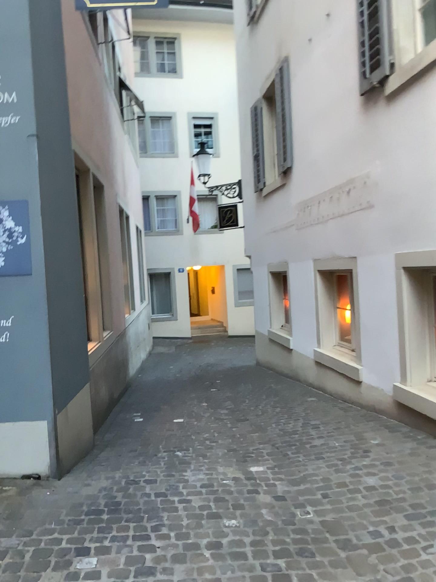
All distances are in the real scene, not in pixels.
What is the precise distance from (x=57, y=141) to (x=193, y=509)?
279cm

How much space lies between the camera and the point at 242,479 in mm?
3223

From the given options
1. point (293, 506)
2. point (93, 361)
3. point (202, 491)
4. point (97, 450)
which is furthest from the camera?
point (93, 361)

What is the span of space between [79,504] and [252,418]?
7.98ft

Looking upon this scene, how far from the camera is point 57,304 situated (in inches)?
135

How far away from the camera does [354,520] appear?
2.61m

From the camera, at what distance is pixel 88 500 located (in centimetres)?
288

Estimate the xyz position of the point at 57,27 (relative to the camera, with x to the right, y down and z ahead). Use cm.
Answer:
(-129, -206, 387)

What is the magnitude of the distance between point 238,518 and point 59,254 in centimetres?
219

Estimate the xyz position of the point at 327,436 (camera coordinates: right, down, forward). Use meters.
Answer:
(0.93, 1.29, 4.09)

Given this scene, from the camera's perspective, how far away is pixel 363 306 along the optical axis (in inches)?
195

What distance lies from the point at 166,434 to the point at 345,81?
3.93 meters

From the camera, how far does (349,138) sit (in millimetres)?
4977

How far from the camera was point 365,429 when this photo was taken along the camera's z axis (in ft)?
13.6

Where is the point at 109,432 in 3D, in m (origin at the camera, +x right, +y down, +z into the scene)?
(-1.02, 1.39, 4.56)

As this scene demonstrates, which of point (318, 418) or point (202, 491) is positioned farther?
point (318, 418)

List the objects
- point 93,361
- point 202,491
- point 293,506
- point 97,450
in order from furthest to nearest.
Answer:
point 93,361 → point 97,450 → point 202,491 → point 293,506

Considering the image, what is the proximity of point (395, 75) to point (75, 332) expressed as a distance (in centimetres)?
335

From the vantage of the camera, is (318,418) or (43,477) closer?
(43,477)

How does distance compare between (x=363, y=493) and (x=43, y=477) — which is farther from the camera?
(x=43, y=477)

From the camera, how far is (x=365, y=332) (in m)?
4.92

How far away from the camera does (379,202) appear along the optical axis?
4477 mm

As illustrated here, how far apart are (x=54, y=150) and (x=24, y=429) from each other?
203 centimetres
